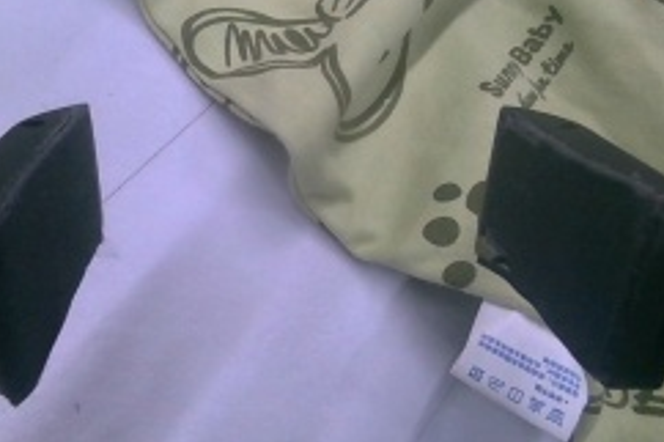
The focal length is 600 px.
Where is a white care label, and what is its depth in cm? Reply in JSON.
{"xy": [525, 371], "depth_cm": 13.2}
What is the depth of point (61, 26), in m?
0.17
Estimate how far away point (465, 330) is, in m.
0.15
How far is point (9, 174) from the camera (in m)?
0.08
